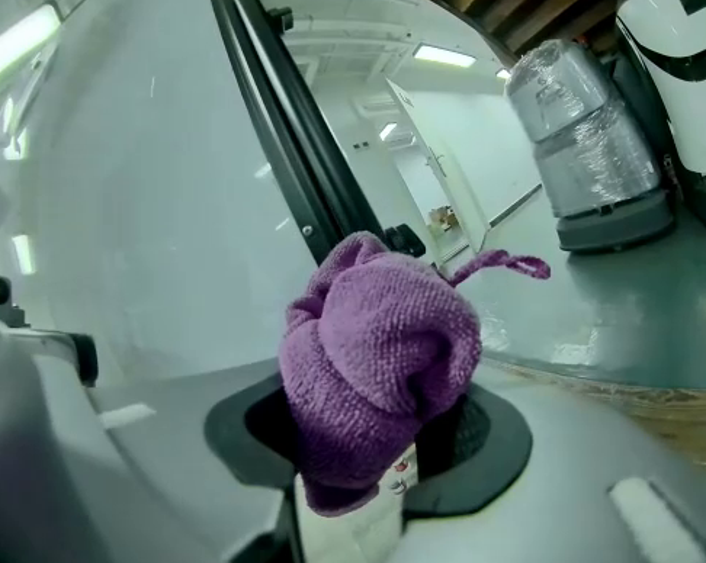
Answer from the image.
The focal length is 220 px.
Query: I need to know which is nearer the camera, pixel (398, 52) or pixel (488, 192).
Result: pixel (398, 52)
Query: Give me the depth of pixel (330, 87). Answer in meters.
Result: 1.80
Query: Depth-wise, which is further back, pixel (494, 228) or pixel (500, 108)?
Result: pixel (500, 108)
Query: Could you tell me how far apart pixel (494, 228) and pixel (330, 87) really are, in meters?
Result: 2.56
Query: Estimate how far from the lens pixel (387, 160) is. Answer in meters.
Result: 2.09
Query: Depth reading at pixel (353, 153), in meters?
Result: 1.95
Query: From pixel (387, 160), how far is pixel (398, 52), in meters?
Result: 1.28
